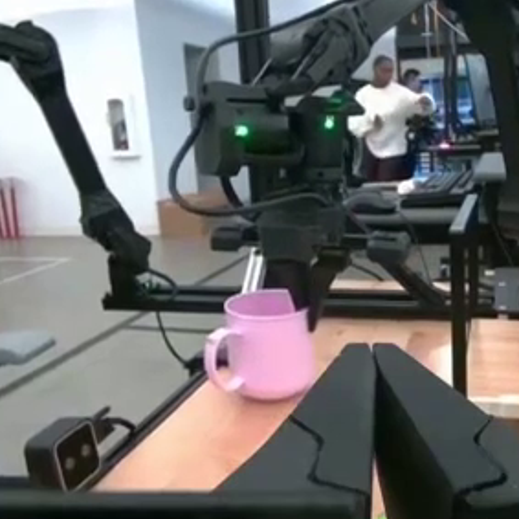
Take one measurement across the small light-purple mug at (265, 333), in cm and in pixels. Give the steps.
True size ≈ 10.5 cm
Edges: (253, 399), (273, 291)
Size in pixels = √((273 - 253)² + (399 - 291)²) = 110 px
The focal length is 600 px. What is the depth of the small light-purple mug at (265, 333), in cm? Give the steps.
Distance = focal length · true size / size in pixels = 600 · 10.5 / 110 = 57.3 cm
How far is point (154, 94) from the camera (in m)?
5.350
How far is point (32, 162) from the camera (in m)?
5.229
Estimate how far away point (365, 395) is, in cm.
8.2
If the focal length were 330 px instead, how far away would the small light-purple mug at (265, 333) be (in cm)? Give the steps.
Distance = focal length · true size / size in pixels = 330 · 10.5 / 110 = 31.5 cm
